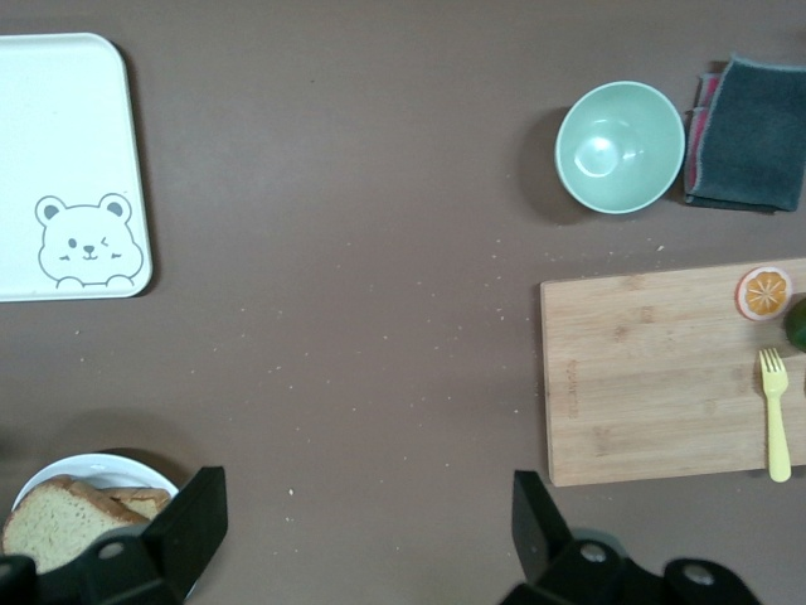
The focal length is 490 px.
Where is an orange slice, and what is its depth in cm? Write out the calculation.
Pixel: (765, 289)
Endpoints: (765, 267), (765, 319)
Apparent size = 319 - 267 = 52 px
Physical size ~ 5.5 cm
Depth = focal length * physical size / apparent size = 490 * 5.5 / 52 = 51.8 cm
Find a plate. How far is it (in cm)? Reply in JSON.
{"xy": [102, 472], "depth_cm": 55.6}
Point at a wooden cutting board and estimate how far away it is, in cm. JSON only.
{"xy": [652, 377], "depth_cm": 53.3}
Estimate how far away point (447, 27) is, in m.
0.487
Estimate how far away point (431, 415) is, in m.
0.560
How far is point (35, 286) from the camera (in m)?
0.539
